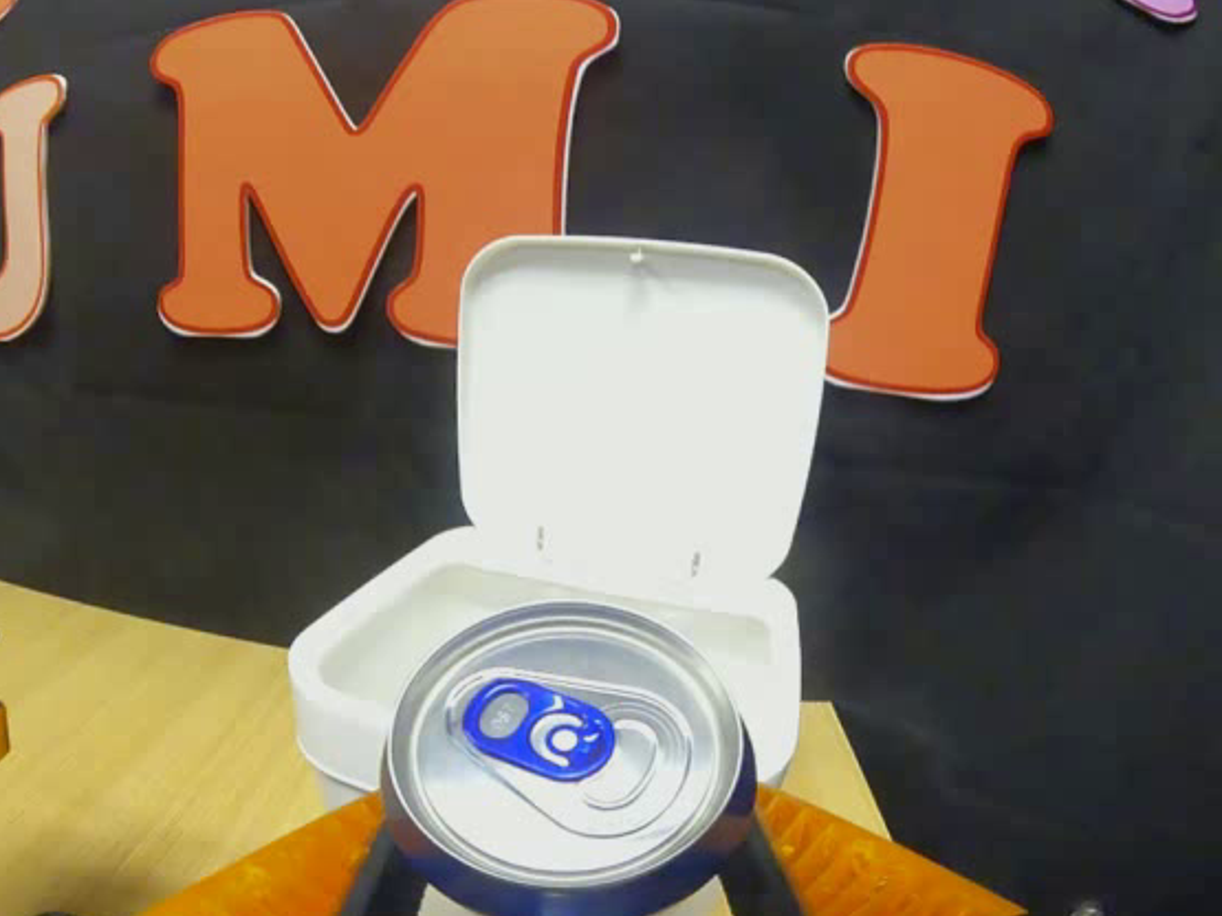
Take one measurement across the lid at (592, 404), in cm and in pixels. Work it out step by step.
Real size ≈ 19.1 cm
Edge pixels: (459, 396), (815, 419)
Size in the image = √((815 - 459)² + (419 - 396)²) = 357 px
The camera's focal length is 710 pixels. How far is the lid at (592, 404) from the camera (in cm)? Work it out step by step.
Distance = focal length · real size / size in the image = 710 · 19.1 / 357 = 38.0 cm
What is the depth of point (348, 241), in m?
0.47
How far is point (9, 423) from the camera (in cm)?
58.8
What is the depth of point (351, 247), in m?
0.47
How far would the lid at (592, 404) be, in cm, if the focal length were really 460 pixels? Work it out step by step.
Distance = focal length · real size / size in the image = 460 · 19.1 / 357 = 24.6 cm
